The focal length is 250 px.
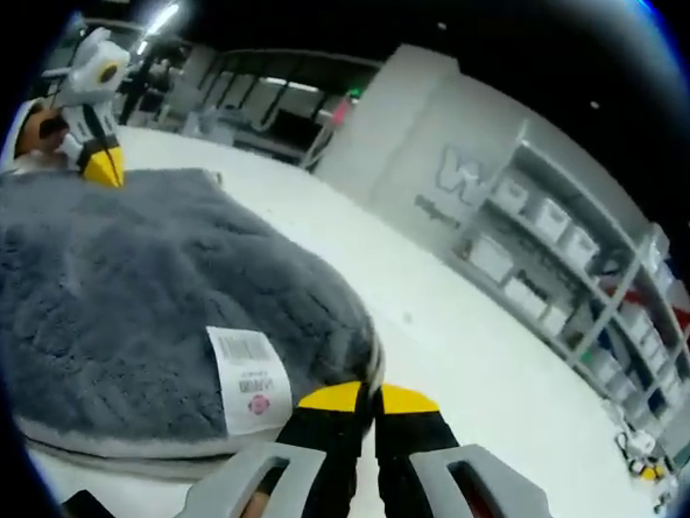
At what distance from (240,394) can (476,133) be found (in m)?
2.802

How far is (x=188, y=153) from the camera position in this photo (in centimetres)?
42.3

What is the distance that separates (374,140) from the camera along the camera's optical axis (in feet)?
7.954

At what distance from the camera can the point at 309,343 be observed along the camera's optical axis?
13.2 centimetres

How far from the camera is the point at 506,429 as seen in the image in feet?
0.547

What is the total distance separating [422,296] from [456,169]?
2.270m

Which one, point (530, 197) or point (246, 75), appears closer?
point (530, 197)

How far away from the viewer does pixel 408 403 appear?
8.9 centimetres

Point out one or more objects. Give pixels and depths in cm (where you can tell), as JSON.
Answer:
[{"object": "towel", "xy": [124, 296]}, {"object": "white label", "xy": [251, 394], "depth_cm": 9.6}]

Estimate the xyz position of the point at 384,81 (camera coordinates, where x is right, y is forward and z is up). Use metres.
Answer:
(0.406, 2.279, 2.054)

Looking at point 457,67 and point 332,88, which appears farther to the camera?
point 332,88

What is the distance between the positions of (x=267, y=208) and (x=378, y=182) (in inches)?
89.80

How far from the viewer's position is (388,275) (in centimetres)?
38.9

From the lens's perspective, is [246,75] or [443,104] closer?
[443,104]

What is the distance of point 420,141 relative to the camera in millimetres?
2275

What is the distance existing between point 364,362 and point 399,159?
2.551 m

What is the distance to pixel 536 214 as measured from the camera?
4.778 ft

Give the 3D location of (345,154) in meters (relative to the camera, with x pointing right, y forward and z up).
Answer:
(-0.005, 2.563, 1.153)
